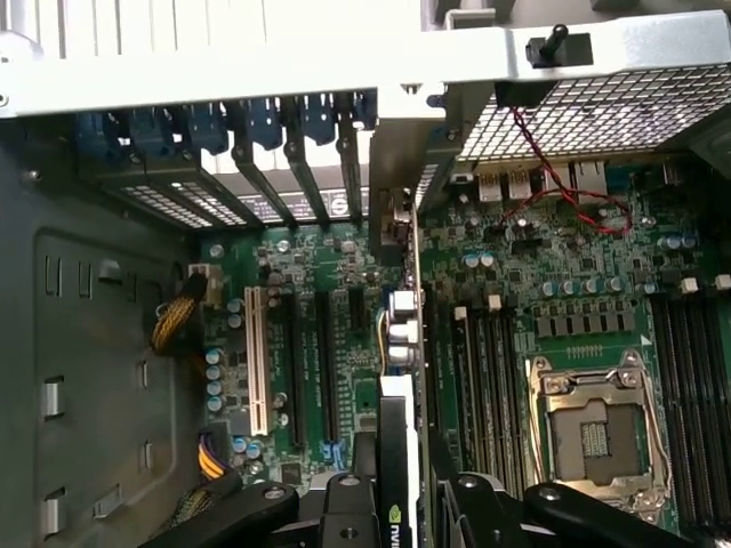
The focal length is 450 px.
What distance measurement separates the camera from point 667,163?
259 millimetres

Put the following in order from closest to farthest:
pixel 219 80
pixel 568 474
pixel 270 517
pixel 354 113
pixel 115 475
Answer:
pixel 270 517 < pixel 219 80 < pixel 354 113 < pixel 115 475 < pixel 568 474

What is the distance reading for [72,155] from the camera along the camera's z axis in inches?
6.75

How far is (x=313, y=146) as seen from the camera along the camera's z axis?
0.172 metres

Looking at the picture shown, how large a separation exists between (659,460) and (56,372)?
0.314 meters

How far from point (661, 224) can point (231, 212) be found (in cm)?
26.3

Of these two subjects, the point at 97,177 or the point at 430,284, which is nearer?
the point at 97,177

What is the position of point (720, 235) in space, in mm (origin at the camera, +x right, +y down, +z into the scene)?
(219, -27, 274)

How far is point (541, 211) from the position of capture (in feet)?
0.919

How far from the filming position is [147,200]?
0.206 meters

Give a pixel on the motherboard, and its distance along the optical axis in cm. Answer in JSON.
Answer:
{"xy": [571, 285], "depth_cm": 27.0}

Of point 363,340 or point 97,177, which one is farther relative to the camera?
point 363,340

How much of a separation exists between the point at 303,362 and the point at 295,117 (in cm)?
15.6

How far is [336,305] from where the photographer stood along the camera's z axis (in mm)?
278

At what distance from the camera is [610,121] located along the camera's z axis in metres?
0.207

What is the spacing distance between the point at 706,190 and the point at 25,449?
36.9 centimetres

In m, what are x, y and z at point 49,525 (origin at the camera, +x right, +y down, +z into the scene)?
(-0.106, 0.083, 0.149)

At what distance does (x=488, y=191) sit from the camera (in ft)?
0.873

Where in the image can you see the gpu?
(396,434)
